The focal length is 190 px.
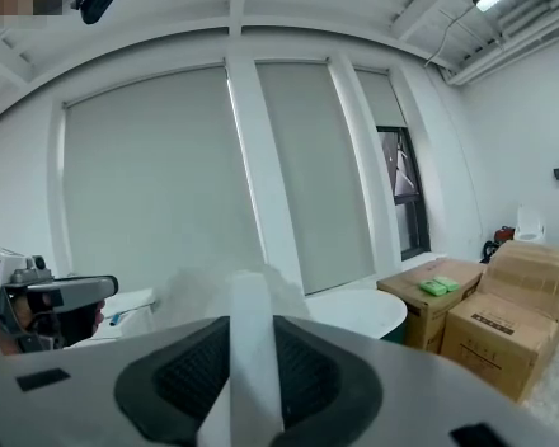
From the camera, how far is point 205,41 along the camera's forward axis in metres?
1.08

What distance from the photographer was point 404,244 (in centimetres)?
202.4

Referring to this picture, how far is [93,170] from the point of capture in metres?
1.02

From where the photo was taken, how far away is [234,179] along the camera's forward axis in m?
1.31

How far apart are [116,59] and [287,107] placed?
147.5cm

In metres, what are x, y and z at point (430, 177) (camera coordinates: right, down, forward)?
(1.618, -0.474, 1.783)

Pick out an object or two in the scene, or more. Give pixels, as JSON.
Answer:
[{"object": "flat white handle", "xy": [248, 358]}]

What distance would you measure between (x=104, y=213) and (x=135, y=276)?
0.51 metres

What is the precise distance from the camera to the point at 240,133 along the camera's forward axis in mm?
1255

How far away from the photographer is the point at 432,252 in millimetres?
1895

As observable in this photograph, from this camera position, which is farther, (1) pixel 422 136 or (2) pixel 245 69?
(1) pixel 422 136

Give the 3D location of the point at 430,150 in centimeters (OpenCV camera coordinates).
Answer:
(159.5, -73.9, 170.2)

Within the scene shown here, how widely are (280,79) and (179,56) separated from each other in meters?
0.86

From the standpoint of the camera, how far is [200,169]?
1.25 metres

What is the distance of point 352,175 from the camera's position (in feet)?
5.25

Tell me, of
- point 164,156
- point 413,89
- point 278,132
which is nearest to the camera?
point 164,156

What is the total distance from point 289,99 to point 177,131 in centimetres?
95.4
